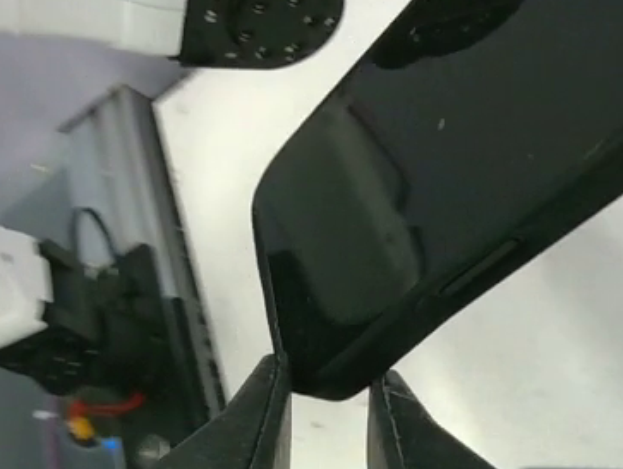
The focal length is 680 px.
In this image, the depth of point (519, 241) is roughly 0.115 m.
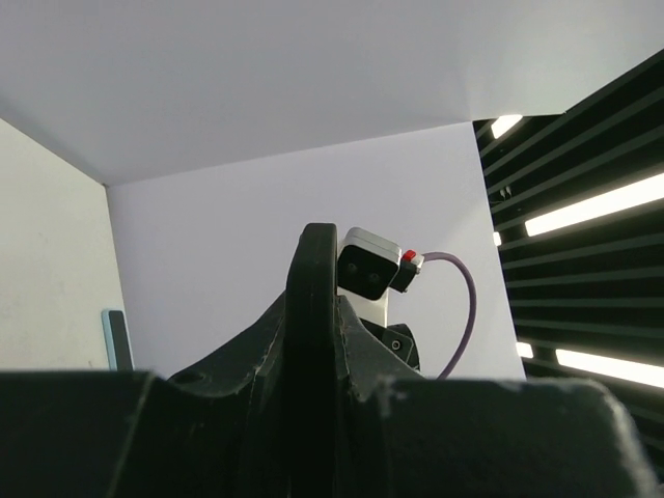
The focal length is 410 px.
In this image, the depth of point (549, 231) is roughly 2.582 m.
